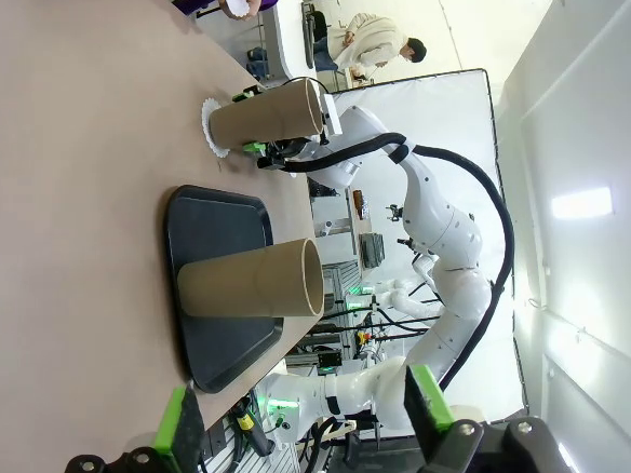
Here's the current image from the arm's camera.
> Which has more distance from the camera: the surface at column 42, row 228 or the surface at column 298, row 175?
The surface at column 298, row 175
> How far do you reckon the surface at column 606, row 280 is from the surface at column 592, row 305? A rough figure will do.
Approximately 0.3 meters
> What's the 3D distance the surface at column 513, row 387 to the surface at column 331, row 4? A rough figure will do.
Approximately 4.4 meters
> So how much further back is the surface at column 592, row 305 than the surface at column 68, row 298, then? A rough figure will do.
Approximately 2.2 meters
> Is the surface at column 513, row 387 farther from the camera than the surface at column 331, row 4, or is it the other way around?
The surface at column 331, row 4
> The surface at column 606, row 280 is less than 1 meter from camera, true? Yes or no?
No
